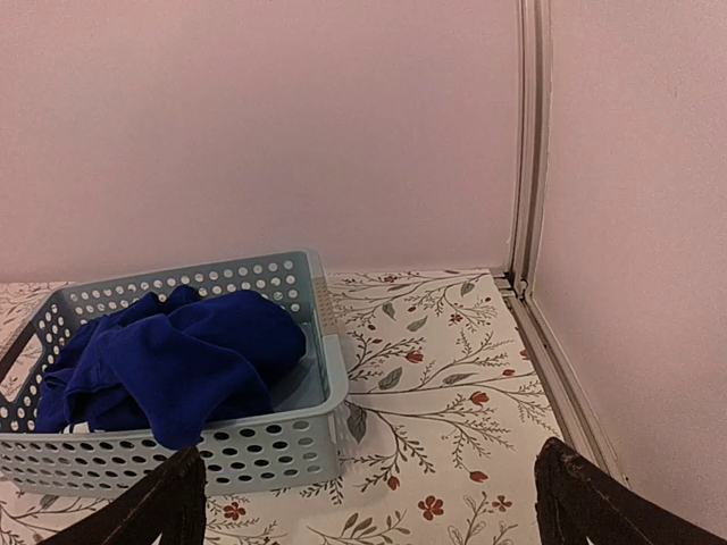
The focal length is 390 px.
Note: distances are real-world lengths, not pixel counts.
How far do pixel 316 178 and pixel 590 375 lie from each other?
375mm

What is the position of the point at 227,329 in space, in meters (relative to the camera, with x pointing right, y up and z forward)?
(-0.100, -0.043, 0.267)

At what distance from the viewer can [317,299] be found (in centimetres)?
28.2

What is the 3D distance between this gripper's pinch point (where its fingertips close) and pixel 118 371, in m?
0.128

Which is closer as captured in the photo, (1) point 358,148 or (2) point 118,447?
(2) point 118,447

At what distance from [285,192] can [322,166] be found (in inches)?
2.27

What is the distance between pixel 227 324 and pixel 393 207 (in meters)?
0.273

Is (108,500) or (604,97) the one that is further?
(604,97)

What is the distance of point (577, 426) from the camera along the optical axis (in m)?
0.255

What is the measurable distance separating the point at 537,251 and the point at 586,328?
0.153 meters

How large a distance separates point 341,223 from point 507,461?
0.344 metres

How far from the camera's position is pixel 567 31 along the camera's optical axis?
1.002 ft

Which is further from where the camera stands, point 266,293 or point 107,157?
point 107,157

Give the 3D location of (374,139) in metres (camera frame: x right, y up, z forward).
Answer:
(0.011, 0.155, 0.440)

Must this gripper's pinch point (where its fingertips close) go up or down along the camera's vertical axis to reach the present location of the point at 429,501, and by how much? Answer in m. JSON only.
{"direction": "down", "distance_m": 0.094}

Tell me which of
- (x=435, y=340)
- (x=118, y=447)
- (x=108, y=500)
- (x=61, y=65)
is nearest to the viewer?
(x=118, y=447)

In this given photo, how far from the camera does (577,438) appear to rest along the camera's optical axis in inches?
9.58

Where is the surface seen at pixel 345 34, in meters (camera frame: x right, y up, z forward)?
(-0.022, 0.267, 0.383)

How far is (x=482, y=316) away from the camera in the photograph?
390mm

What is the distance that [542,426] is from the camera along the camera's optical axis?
255 mm

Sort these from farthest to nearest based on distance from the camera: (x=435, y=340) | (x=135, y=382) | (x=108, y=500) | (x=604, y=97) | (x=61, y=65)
(x=61, y=65)
(x=435, y=340)
(x=604, y=97)
(x=108, y=500)
(x=135, y=382)

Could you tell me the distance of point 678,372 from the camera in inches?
7.44

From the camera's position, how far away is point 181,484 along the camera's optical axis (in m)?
0.079

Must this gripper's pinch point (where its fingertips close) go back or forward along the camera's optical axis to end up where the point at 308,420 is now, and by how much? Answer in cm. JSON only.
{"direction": "forward", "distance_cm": 10.1}

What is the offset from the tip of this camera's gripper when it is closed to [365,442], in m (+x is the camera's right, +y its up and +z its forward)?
(-0.001, -0.072, 0.169)

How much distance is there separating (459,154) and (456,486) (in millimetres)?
361

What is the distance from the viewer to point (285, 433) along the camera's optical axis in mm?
195
